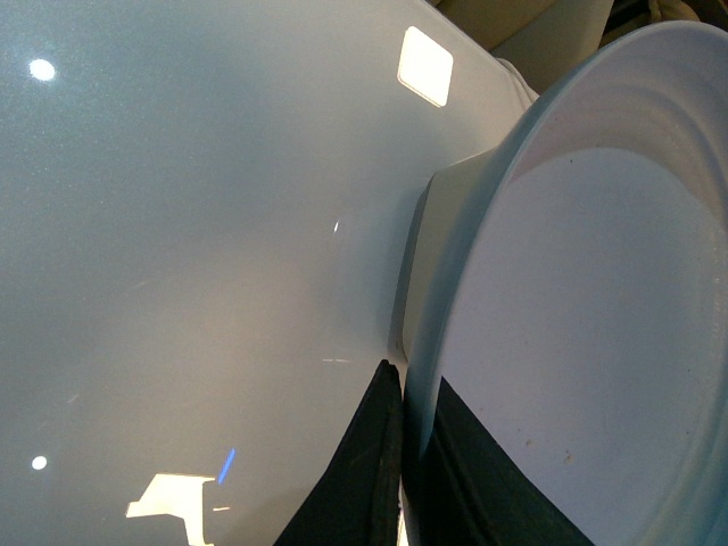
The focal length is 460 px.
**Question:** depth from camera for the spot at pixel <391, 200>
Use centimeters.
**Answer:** ~51.6 centimeters.

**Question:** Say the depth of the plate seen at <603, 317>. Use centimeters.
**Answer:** ~15.2 centimeters.

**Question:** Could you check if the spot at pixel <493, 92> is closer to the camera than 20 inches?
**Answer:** No.

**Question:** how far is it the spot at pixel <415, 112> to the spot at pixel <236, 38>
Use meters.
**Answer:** ~0.225 meters.

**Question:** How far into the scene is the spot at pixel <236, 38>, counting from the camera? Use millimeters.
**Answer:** ~433 millimeters.

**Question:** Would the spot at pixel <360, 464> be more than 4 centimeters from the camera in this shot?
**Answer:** Yes.

